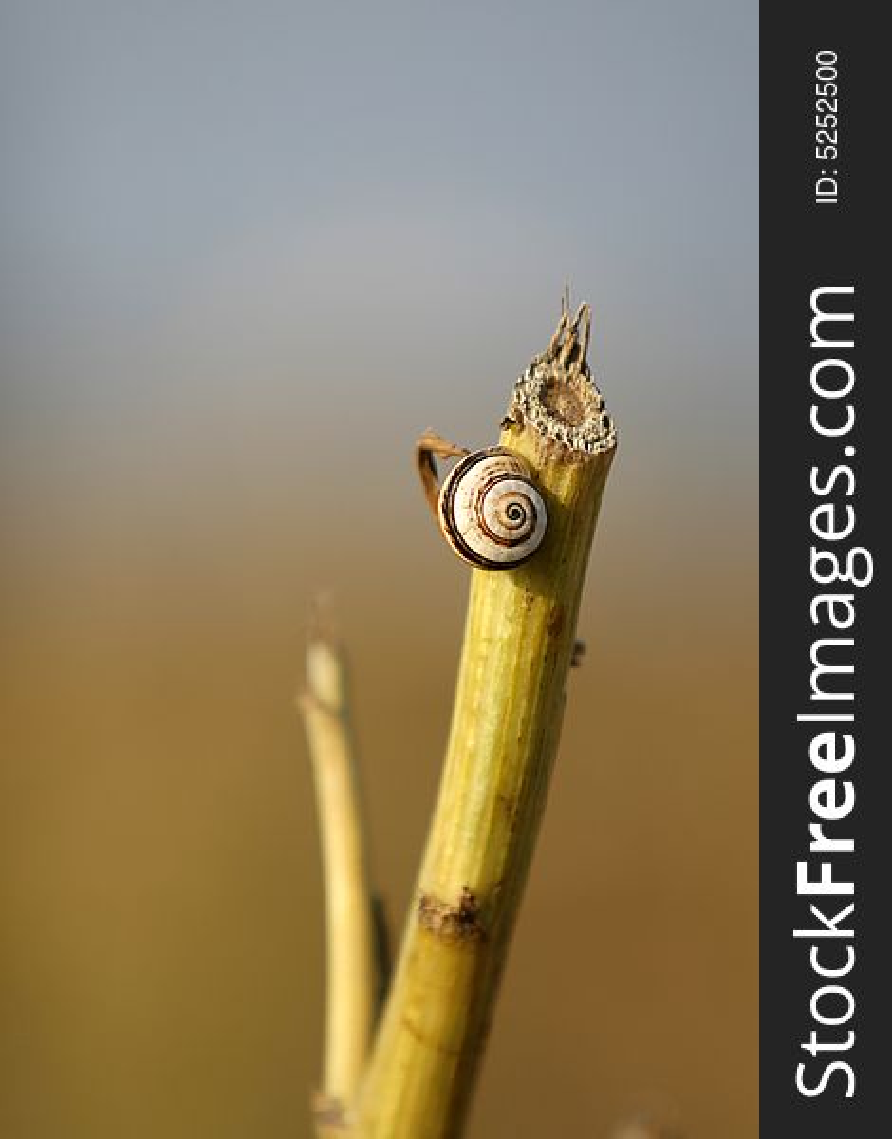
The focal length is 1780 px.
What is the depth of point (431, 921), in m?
0.20
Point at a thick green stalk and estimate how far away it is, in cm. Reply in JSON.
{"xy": [494, 767], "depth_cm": 18.6}
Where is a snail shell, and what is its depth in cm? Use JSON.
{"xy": [492, 509], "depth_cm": 18.2}
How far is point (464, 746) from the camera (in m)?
0.19
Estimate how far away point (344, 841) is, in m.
0.22
